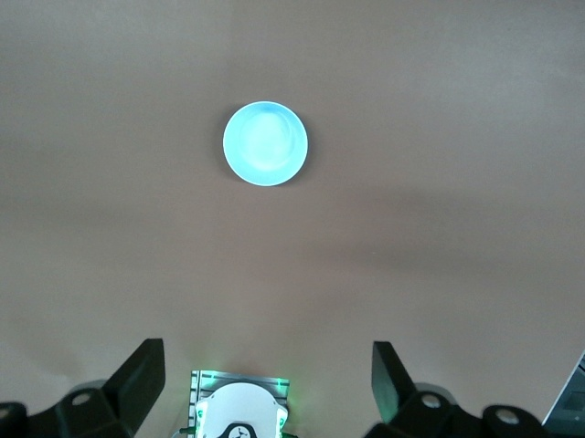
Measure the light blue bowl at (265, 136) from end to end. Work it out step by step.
Physical span ≈ 12.1 cm
Endpoints: (265, 101), (265, 185)
Span in pixels = 185 − 101 = 84 px
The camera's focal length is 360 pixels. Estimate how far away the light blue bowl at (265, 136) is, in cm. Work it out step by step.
Distance from the camera = focal length × physical span ÷ span in pixels = 360 × 12.1 ÷ 84 = 51.9 cm
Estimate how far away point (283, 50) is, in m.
0.499
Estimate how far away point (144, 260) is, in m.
0.607
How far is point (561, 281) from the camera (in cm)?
64.4
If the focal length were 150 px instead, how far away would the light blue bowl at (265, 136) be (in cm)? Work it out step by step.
Distance from the camera = focal length × physical span ÷ span in pixels = 150 × 12.1 ÷ 84 = 21.6 cm
